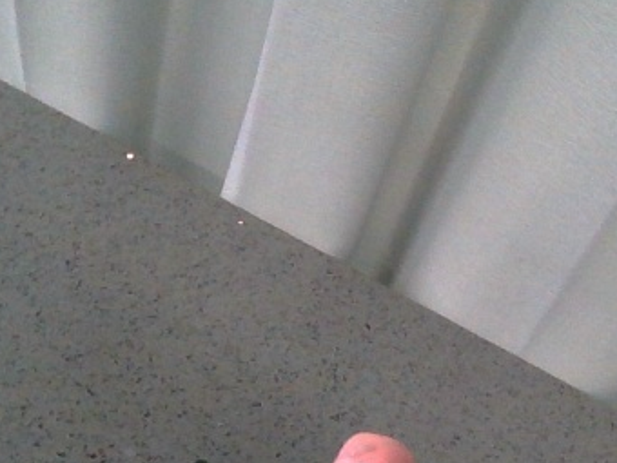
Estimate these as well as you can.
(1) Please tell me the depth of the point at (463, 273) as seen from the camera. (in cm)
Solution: Estimated at 40.6 cm.
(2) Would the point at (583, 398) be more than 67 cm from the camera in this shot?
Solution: no
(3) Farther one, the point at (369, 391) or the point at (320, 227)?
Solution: The point at (320, 227) is deeper.
